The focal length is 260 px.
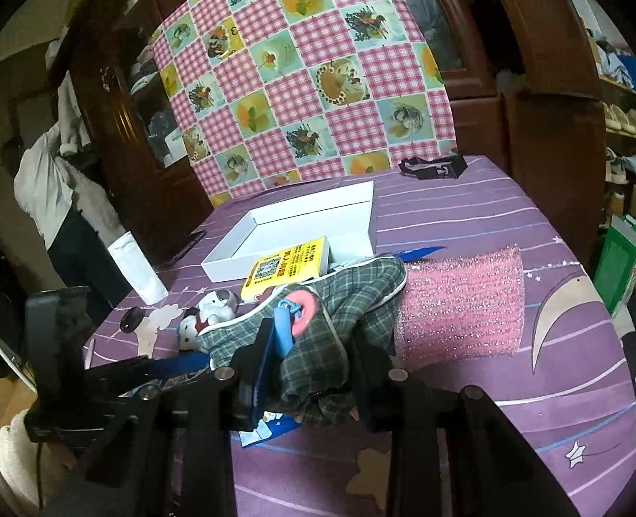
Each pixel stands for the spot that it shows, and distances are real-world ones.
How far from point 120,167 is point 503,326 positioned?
1.348 metres

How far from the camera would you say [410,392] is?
0.067m

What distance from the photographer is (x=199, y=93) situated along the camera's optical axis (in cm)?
57.8

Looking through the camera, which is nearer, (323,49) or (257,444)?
(257,444)

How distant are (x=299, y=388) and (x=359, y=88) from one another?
59.7 cm

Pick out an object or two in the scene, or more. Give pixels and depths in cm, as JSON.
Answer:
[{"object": "grey plaid pouch", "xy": [333, 312], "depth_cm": 11.2}, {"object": "black strap", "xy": [433, 168], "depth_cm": 44.5}, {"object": "pink sponge mat", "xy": [463, 304], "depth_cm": 15.5}]

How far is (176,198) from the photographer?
2.827 feet

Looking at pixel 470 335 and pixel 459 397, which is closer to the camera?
pixel 459 397

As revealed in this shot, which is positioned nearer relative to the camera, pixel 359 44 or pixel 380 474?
pixel 380 474

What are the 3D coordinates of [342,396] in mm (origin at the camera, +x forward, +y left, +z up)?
(102, -11, -61)

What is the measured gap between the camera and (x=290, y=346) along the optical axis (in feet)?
0.331

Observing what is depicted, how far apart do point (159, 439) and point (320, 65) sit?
649 mm

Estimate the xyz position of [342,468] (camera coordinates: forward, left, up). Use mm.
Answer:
(124, -17, -135)

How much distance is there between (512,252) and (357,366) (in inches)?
5.71

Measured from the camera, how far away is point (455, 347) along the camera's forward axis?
158 mm

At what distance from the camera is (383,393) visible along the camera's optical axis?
7.0 cm

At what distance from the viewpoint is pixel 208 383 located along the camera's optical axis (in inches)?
2.66

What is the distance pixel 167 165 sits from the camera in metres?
0.842
